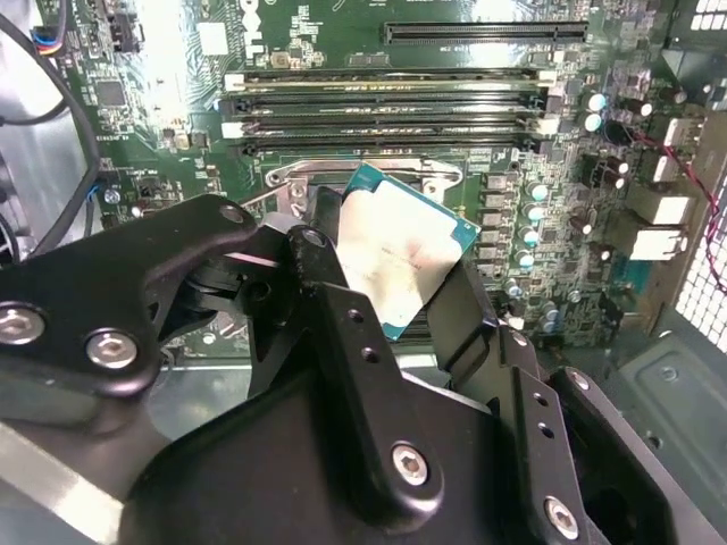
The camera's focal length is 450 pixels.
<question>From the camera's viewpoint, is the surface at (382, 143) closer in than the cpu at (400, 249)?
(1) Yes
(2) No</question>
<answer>(2) No</answer>
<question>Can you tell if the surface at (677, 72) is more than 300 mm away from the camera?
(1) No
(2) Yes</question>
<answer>(1) No</answer>
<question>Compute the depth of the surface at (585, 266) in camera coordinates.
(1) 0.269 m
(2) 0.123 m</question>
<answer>(1) 0.269 m</answer>
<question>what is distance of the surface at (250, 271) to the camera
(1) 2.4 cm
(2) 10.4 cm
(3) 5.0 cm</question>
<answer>(2) 10.4 cm</answer>
